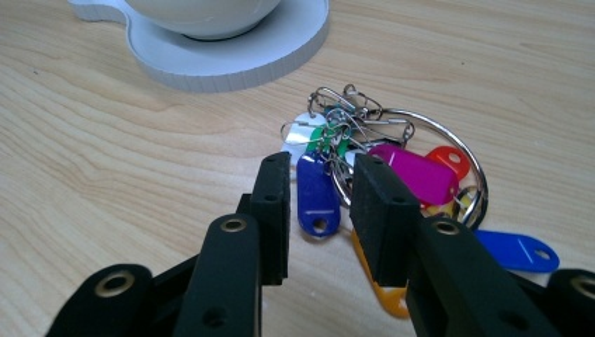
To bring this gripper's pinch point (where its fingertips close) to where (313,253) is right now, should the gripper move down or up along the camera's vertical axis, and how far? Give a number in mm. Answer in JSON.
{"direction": "down", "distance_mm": 33}

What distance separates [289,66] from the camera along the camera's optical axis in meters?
0.221

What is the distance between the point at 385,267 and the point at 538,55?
0.233 metres

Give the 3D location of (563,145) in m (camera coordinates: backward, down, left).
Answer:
(-0.175, -0.014, -0.155)

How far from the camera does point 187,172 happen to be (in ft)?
0.593

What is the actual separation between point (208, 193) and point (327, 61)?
0.132 meters

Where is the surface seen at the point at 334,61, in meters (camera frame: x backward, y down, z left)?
(-0.228, -0.081, -0.029)

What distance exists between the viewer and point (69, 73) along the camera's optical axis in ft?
0.800

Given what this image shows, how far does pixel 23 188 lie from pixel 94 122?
57 mm

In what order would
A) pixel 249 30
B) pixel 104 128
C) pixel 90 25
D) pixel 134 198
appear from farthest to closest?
pixel 90 25 > pixel 249 30 > pixel 104 128 > pixel 134 198

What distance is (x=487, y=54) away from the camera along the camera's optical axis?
0.728ft

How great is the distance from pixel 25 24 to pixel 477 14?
16.20 inches

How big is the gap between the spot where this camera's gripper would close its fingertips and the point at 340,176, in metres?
0.047

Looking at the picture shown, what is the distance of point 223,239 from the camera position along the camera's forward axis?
2.65 inches

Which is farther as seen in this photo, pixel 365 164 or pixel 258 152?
pixel 258 152

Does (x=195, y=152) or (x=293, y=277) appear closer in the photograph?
(x=293, y=277)

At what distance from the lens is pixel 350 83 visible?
21.4 cm

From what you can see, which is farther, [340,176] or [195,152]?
[195,152]

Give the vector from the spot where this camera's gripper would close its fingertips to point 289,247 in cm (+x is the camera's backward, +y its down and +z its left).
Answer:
(-3.8, 3.1, 1.2)

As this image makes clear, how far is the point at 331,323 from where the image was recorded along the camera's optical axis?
13.1 cm

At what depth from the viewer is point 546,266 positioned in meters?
0.132

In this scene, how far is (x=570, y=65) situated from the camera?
0.690ft

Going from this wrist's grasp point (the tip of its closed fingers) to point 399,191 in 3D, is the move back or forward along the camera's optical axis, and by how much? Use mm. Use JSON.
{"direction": "back", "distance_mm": 33}

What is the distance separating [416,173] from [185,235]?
123 mm

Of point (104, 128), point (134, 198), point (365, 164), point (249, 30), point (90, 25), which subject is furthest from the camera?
point (90, 25)

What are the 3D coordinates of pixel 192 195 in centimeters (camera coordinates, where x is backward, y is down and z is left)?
(-17.2, 1.5, 5.8)

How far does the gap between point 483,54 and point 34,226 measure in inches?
12.25
